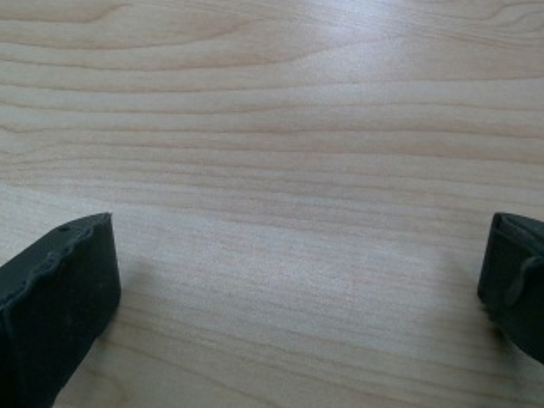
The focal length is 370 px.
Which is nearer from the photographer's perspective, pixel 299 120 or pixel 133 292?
pixel 133 292

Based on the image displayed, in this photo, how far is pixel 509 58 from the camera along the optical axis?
147mm

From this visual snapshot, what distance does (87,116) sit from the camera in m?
0.135

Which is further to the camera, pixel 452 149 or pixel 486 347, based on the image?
pixel 452 149

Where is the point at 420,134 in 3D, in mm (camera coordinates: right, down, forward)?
(52, -25, 131)

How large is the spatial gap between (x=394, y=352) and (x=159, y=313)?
0.065m

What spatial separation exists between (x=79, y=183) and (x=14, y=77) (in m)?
0.062

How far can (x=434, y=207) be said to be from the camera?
118mm

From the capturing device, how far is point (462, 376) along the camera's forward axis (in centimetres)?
9.6

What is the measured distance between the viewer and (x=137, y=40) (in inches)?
6.04

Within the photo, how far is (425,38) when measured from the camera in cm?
15.2

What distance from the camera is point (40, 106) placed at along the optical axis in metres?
0.138

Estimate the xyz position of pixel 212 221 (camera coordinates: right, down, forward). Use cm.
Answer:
(-1.9, 0.5, 11.6)

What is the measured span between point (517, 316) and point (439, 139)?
0.233 ft

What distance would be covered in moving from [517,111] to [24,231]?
6.82 inches

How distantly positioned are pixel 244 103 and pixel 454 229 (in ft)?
0.274

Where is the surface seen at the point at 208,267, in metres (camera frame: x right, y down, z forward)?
(-0.019, 0.019, 0.109)

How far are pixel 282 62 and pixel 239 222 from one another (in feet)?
0.232

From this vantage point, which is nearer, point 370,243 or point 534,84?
point 370,243

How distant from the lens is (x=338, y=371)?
0.097 metres

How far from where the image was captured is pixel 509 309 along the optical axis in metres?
0.078
